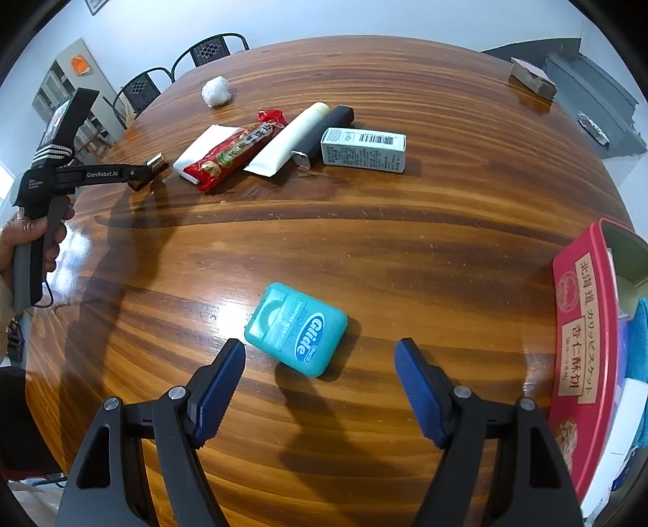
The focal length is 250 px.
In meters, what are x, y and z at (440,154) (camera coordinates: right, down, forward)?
(0.108, -0.109, 0.184)

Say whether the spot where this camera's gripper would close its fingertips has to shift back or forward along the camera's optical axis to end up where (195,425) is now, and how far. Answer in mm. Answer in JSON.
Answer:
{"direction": "back", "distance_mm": 66}

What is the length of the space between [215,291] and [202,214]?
7.8 cm

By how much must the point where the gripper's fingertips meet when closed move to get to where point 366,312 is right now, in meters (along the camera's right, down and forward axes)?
(0.026, -0.015, 0.014)

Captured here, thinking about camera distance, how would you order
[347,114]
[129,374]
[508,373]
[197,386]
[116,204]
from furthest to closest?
[116,204]
[347,114]
[129,374]
[508,373]
[197,386]

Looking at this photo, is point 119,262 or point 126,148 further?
point 126,148

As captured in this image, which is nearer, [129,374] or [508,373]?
[508,373]

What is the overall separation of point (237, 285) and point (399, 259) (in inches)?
4.29

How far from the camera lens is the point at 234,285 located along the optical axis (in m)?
0.164

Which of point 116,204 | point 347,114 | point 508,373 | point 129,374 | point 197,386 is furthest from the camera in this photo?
point 116,204

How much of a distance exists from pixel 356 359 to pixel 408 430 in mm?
52

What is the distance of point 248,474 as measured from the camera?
113mm

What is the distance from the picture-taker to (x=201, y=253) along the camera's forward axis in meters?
0.180

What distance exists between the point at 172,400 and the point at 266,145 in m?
0.217

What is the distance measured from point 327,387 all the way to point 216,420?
69 mm

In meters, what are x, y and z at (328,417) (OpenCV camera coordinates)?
(0.005, 0.078, 0.123)

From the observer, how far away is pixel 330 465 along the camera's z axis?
111 millimetres

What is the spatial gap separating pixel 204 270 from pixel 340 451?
154mm

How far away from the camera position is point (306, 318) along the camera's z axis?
12.9 centimetres

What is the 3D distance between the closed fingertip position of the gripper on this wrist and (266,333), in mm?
30

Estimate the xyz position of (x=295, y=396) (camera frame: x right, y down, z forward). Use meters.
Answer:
(-0.014, 0.068, 0.130)

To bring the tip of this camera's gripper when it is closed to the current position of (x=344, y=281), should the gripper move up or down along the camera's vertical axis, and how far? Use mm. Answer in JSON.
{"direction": "up", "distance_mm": 34}

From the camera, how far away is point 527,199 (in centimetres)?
15.4

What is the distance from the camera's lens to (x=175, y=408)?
0.064 meters

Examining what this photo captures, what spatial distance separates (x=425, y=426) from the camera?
0.237 ft

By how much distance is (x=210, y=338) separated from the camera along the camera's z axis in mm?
152

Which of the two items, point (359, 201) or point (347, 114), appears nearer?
point (359, 201)
